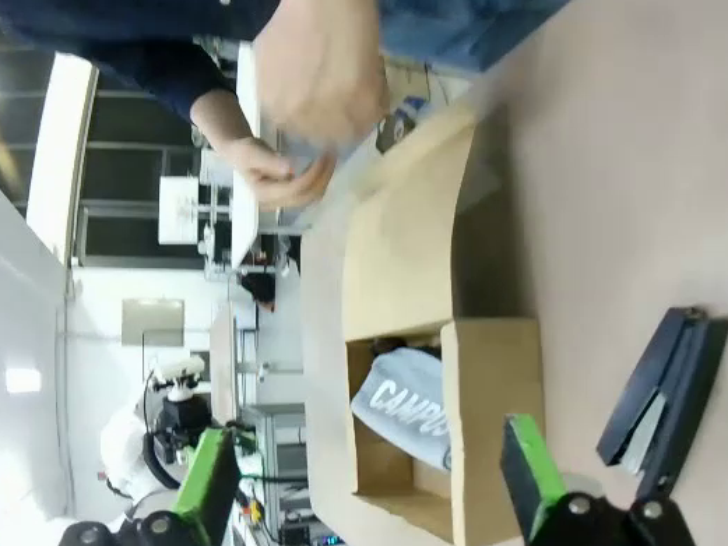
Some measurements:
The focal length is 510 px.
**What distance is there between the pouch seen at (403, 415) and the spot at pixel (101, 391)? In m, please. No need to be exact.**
5.78

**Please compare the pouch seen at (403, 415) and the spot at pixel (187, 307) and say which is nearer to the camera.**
pouch seen at (403, 415)

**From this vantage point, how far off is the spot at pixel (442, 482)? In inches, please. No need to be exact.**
21

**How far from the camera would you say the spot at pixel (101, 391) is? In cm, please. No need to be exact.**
520

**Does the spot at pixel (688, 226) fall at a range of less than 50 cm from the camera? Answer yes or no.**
Yes

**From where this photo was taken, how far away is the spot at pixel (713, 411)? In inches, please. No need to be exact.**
10

